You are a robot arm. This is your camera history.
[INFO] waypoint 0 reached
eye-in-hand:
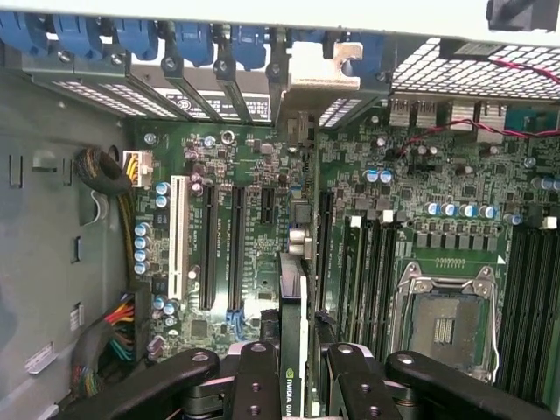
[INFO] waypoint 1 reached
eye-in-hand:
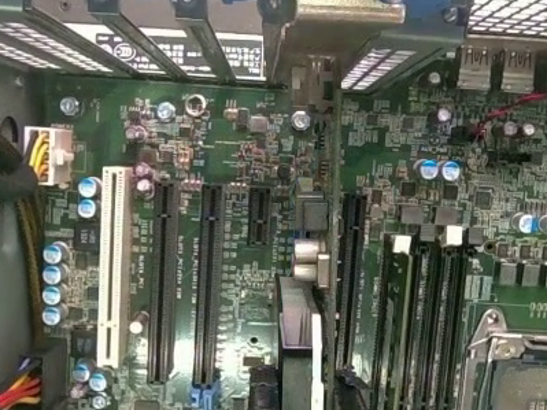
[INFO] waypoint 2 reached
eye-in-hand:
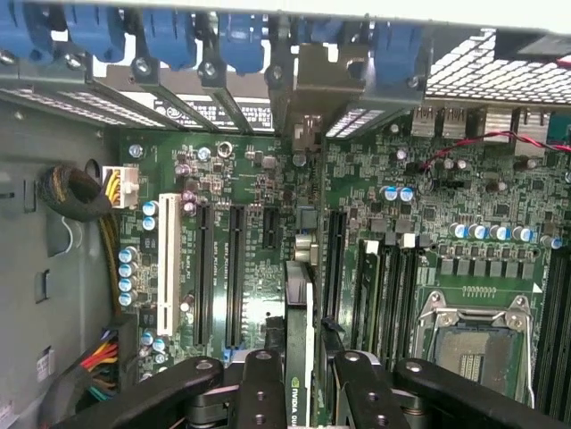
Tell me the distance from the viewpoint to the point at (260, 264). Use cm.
22.2 centimetres
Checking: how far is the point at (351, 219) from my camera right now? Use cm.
21.9 centimetres
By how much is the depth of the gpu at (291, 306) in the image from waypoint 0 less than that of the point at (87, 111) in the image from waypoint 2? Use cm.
2.2 centimetres
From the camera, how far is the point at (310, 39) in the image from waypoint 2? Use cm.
10.1 centimetres
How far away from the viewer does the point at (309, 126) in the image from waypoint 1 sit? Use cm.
23.6 centimetres
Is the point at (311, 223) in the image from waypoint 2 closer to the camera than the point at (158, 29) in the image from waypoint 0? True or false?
False
